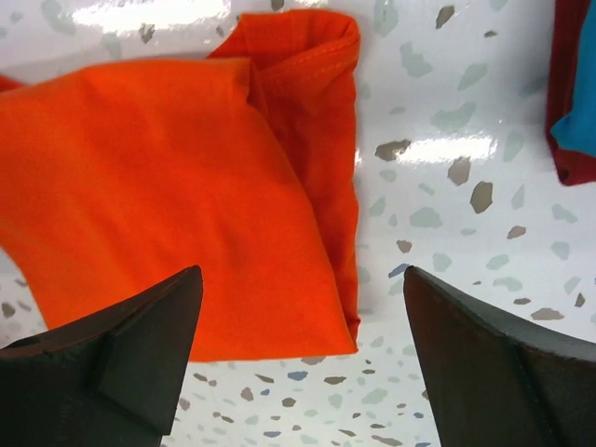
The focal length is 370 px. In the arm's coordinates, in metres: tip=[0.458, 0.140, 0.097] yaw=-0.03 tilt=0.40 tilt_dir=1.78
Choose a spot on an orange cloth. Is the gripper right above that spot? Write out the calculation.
Orange cloth: at (147, 169)
Going straight down, the gripper lands at: (313, 215)
Error right in the image ~ -0.087 m
Error up in the image ~ 0.023 m
Image right, in the arm's axes = (cos(yaw), sin(yaw)) = (cos(-0.03), sin(-0.03)) = (1.000, -0.030)
Image up, in the arm's axes = (-sin(yaw), cos(yaw)) = (0.030, 1.000)
Move = error right * image right + error up * image up = -0.087 * (1.000, -0.030) + 0.023 * (0.030, 1.000) = (-0.086, 0.026) m
New position = tip + move = (0.458, 0.140) + (-0.086, 0.026) = (0.372, 0.166) m
Distance to move = sqrt((-0.086)**2 + 0.026**2) = 0.090 m
Lined up (within 0.02 m)? 0.090 >= 0.02, so no
